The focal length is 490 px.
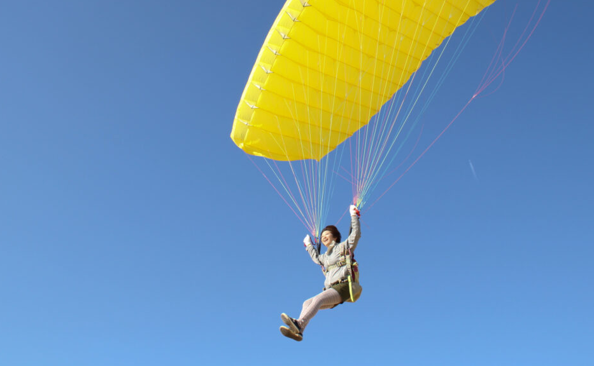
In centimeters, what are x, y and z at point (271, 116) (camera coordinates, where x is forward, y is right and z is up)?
(835, -43, 113)

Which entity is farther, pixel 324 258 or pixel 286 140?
pixel 286 140

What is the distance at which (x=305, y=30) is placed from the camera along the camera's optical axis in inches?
296

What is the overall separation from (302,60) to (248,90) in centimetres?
100

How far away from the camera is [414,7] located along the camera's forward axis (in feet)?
26.8

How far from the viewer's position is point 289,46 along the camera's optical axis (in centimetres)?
762

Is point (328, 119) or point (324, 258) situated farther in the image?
point (328, 119)

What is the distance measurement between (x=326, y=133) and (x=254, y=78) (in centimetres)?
190

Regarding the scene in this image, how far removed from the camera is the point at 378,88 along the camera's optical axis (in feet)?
29.6

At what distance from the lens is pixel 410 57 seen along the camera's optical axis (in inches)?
346

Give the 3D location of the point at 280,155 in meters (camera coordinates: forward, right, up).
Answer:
(9.09, -0.30, 0.50)

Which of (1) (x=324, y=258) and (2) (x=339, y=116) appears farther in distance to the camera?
(2) (x=339, y=116)

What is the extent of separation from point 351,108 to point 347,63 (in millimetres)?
985

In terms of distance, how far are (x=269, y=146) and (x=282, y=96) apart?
103cm

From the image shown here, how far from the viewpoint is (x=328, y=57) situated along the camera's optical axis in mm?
8121

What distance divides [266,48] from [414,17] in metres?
2.62

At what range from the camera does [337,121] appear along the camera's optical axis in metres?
9.08

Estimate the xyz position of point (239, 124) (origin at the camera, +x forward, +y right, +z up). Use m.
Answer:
(8.40, -0.98, 1.01)

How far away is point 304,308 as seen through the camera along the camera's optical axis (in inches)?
237

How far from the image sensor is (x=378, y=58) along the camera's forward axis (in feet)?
28.2

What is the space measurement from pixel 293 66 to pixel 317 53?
1.51ft
